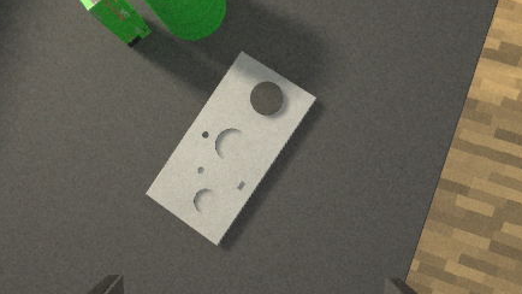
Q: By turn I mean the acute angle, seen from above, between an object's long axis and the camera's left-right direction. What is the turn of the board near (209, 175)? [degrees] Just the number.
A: 56
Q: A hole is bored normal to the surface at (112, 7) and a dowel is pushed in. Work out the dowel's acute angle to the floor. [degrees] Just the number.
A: 0
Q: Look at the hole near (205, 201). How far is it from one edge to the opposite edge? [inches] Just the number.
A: 1
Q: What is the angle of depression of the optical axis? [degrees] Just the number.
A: 81
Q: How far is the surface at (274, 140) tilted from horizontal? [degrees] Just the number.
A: 0
